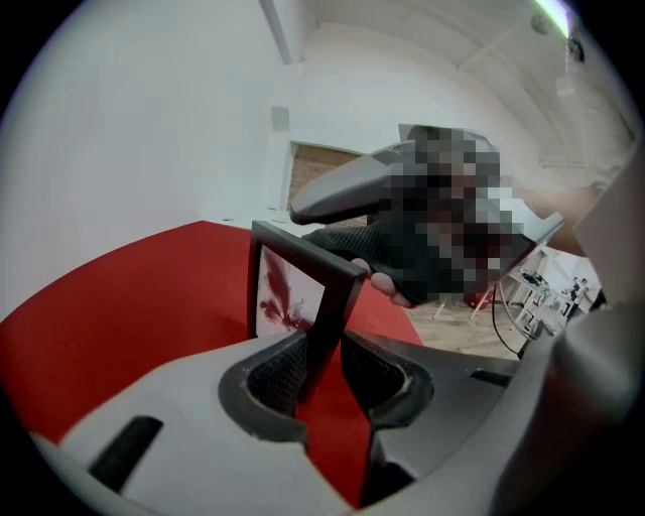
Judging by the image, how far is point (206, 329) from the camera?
0.545 feet

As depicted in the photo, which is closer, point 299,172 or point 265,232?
point 265,232

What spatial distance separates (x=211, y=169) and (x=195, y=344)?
0.794 meters

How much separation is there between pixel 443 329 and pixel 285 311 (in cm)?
176.8

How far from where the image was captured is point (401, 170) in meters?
0.086

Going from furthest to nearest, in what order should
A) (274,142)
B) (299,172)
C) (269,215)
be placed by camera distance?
(299,172) > (274,142) > (269,215)

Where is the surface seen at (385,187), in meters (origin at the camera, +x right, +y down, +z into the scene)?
(0.042, -0.046, 0.091)

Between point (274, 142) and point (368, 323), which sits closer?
point (368, 323)

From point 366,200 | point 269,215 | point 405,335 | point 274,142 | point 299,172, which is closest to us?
point 366,200

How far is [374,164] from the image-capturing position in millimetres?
95

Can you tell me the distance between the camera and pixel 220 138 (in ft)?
1.842

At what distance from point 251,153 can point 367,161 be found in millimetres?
1160

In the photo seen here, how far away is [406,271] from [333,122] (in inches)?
63.42

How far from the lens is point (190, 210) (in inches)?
20.93

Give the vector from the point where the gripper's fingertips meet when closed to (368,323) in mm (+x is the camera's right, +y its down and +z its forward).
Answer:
(73, 62, 141)

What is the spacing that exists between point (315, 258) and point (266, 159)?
1.429 meters

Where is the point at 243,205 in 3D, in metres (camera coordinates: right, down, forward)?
(-0.561, -0.373, 0.978)

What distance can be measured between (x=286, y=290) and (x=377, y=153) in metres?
0.124

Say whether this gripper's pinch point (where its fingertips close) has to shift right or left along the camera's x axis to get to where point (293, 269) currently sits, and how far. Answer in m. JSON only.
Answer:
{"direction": "left", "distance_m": 0.028}

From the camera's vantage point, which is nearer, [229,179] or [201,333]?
[201,333]

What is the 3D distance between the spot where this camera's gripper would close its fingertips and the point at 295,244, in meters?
0.068

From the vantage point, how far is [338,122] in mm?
1121

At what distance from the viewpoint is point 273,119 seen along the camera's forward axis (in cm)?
100.7

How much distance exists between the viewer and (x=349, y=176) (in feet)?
0.321

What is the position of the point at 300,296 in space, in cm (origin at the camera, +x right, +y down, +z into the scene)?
(-1.5, 2.8, 10.5)

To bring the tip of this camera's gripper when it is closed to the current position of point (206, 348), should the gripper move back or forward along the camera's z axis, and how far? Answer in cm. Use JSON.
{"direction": "forward", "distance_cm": 3.3}

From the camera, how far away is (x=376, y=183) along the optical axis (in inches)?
3.61
